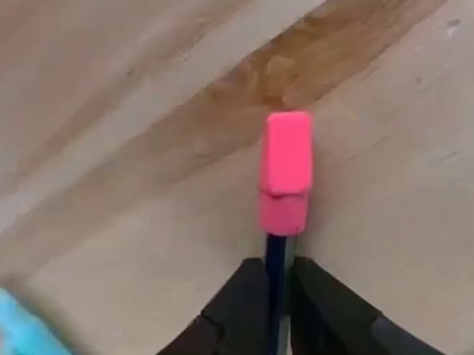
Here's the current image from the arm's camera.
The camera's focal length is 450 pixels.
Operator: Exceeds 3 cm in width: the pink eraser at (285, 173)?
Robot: No.
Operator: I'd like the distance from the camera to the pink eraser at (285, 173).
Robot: 9 cm.
